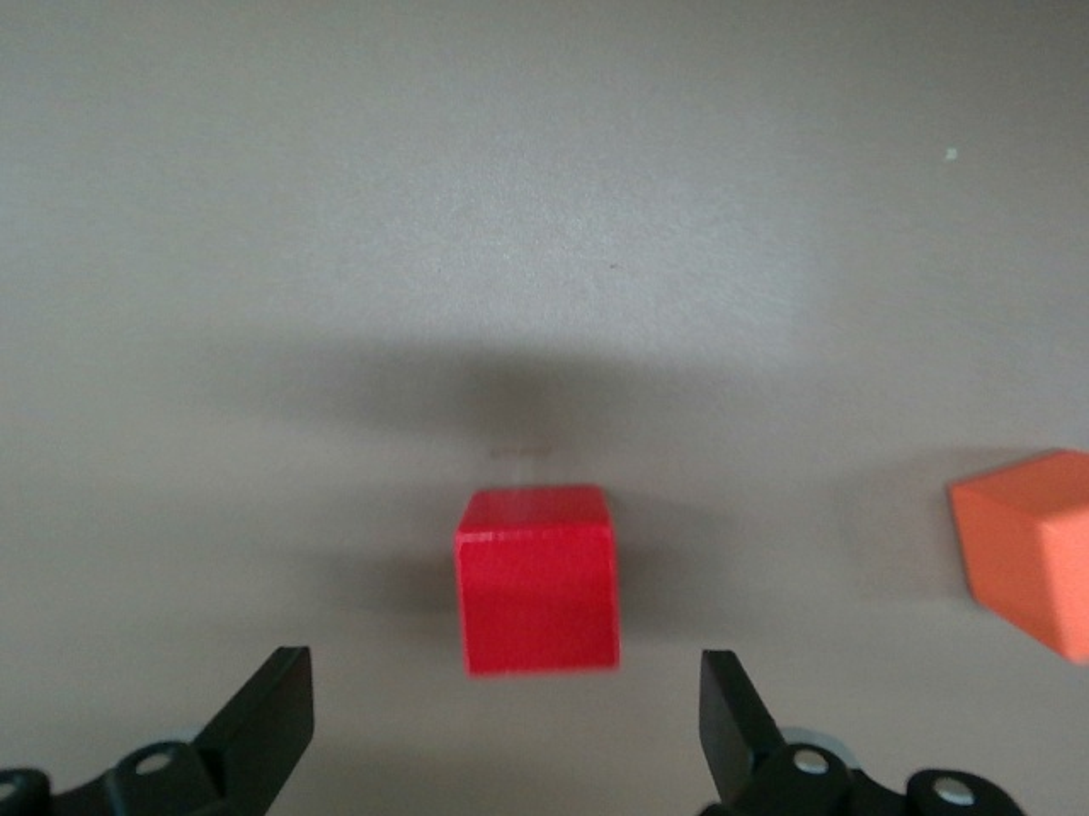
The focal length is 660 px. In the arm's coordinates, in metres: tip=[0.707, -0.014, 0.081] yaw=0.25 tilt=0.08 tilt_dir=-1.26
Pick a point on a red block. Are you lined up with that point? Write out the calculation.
Red block: at (536, 580)
Going straight down, the gripper lands at: (516, 584)
Gap right in the picture ≈ 0.007 m
Gap up in the picture ≈ 0.001 m
Picture right, in the arm's axes = (cos(yaw), sin(yaw)) = (cos(0.25), sin(0.25)) = (0.969, 0.247)
Picture up, in the arm's axes = (-sin(yaw), cos(yaw)) = (-0.247, 0.969)
Move = gap right * picture right + gap up * picture up = 0.007 * (0.969, 0.247) + 0.001 * (-0.247, 0.969) = (0.007, 0.003) m
Target = tip + move = (0.707, -0.014) + (0.007, 0.003) = (0.714, -0.011) m
Distance to move = sqrt(0.007^2 + 0.003^2) = 0.008 m
Lined up (within 0.02 m)? 0.008 < 0.02, so yes
